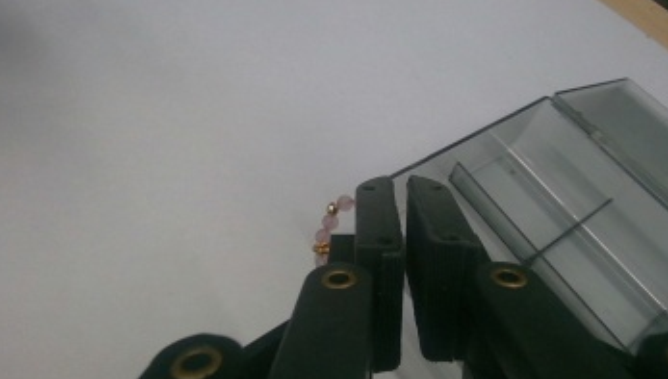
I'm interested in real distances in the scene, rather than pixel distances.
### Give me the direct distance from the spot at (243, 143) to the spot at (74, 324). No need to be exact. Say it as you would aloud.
twelve centimetres

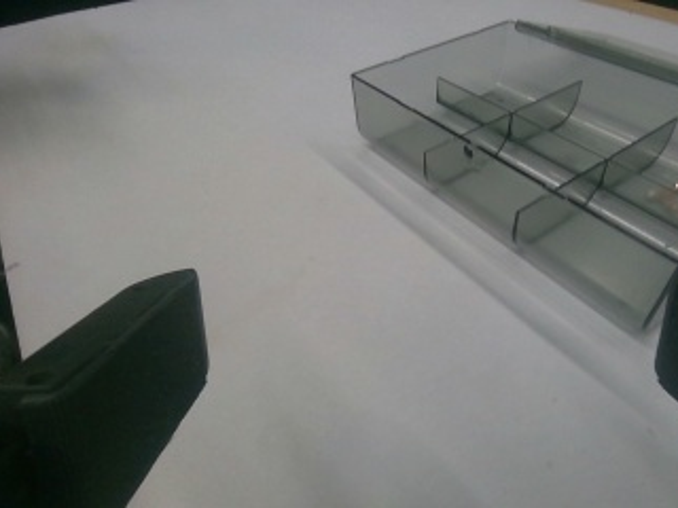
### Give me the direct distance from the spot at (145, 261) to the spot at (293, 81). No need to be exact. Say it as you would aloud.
twenty centimetres

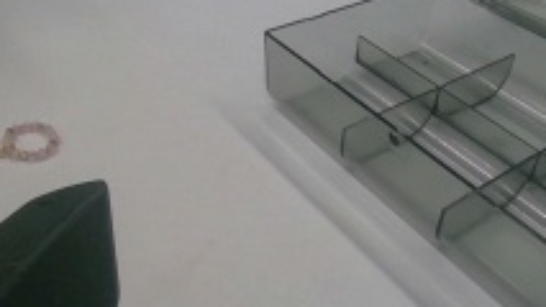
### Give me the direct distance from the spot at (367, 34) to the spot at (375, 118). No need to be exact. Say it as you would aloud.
ten centimetres

